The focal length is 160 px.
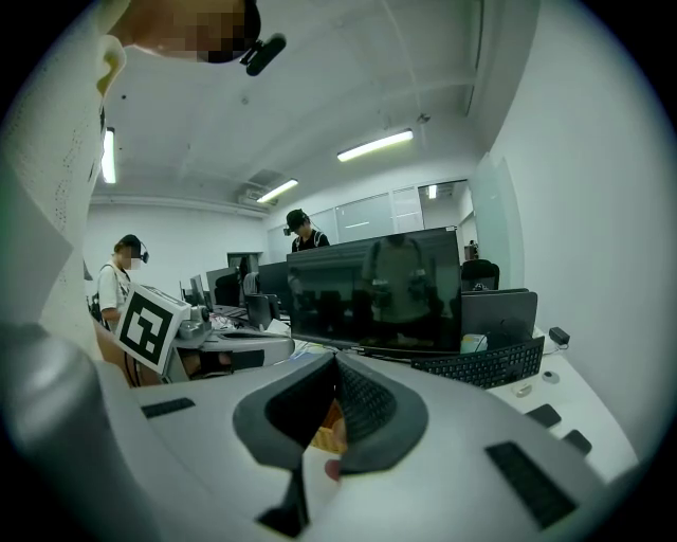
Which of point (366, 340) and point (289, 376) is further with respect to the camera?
point (366, 340)

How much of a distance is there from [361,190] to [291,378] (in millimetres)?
3334

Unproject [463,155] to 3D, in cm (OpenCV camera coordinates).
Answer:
(210.6, -198.6, 187.7)

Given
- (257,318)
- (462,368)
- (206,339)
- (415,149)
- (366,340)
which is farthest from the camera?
(415,149)

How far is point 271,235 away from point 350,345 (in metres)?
4.494

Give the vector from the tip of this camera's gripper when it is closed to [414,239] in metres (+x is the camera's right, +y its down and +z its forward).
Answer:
(0.224, -0.150, 0.317)

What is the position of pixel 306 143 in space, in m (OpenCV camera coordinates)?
(-0.611, -2.508, 2.536)

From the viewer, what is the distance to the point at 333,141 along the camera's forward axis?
2.583 metres

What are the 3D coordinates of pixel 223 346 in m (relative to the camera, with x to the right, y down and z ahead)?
(-0.115, 0.074, 0.132)

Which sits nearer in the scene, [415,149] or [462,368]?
[462,368]

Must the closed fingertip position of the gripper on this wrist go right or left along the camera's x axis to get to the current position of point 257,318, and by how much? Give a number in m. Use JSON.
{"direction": "left", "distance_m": 0.535}

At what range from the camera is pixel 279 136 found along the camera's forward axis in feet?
7.248

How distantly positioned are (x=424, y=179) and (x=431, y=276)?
280.9cm

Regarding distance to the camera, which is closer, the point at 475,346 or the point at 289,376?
the point at 289,376

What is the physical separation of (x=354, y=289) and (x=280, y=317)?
78.2cm

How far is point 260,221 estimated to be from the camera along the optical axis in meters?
4.449

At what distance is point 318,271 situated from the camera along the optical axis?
57.5 centimetres

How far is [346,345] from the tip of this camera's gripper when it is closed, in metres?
0.459

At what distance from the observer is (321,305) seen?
57.1 centimetres

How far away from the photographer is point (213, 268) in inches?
130.79

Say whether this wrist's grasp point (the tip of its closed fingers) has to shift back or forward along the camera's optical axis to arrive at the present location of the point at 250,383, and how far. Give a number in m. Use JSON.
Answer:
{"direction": "back", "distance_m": 0.050}

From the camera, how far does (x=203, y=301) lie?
1.443 m

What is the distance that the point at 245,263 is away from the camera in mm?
4175

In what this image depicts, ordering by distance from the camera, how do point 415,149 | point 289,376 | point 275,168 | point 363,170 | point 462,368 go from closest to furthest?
point 289,376
point 462,368
point 415,149
point 363,170
point 275,168

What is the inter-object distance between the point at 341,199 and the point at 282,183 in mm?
1216

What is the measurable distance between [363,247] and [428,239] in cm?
19.6

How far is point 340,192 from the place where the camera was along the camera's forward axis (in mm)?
3117
